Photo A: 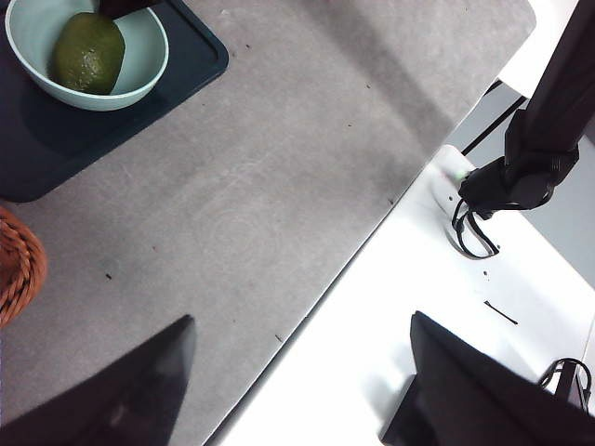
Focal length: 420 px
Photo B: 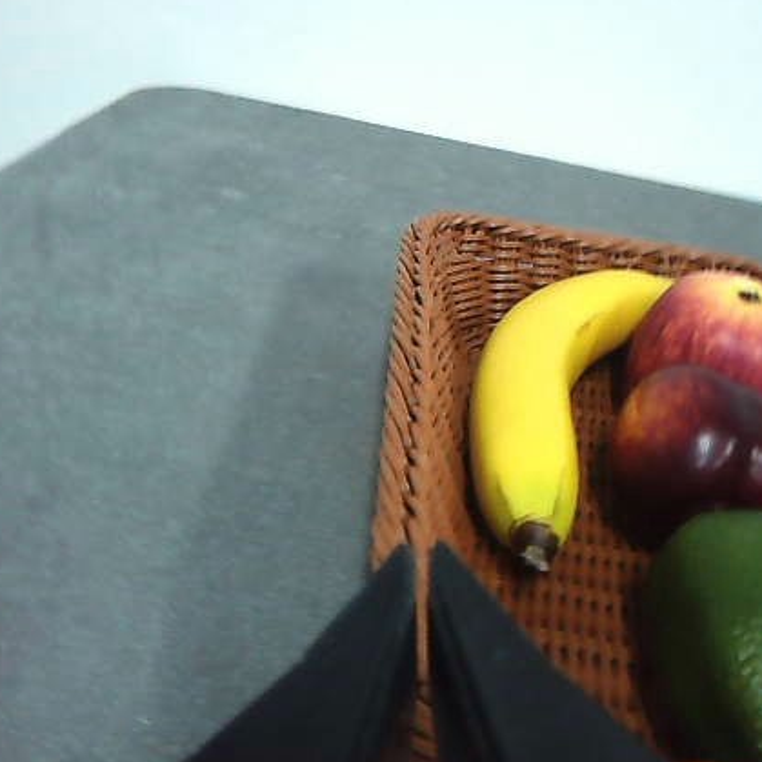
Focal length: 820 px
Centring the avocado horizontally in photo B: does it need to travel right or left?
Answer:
Left
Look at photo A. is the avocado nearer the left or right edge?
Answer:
Left
